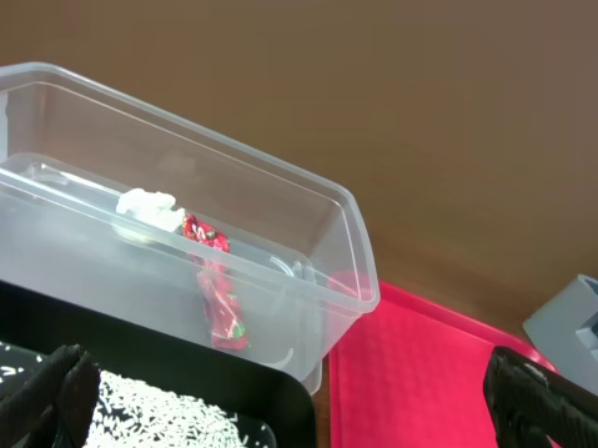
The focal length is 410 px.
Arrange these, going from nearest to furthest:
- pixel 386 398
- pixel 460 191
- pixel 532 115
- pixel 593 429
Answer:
pixel 593 429, pixel 386 398, pixel 532 115, pixel 460 191

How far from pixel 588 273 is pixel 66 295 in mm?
780

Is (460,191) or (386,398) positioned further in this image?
(460,191)

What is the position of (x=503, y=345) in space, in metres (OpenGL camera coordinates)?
(0.248, -0.147, -0.491)

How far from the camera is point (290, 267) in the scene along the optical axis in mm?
432

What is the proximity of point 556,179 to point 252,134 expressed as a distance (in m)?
0.46

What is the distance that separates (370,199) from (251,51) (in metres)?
0.28

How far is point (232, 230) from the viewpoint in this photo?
430mm

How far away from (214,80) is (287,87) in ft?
0.33

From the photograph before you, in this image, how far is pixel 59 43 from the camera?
531 millimetres

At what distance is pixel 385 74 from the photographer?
1.781ft

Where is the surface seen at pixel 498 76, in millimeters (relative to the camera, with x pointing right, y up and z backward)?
(267, 197, -542)

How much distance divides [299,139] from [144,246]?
0.39 m

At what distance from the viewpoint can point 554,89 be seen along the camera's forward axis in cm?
54.9

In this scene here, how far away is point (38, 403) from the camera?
0.242ft

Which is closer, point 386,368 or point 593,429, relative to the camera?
point 593,429

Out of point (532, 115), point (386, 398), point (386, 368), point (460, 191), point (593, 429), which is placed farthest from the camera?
point (460, 191)

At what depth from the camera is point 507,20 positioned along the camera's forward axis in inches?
20.08

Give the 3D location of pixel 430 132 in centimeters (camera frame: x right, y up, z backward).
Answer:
(18.7, 13.0, -58.1)

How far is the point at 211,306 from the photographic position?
25.7 cm

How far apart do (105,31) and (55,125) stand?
22.1cm

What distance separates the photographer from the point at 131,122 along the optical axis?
0.37m

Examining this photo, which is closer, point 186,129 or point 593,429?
point 593,429
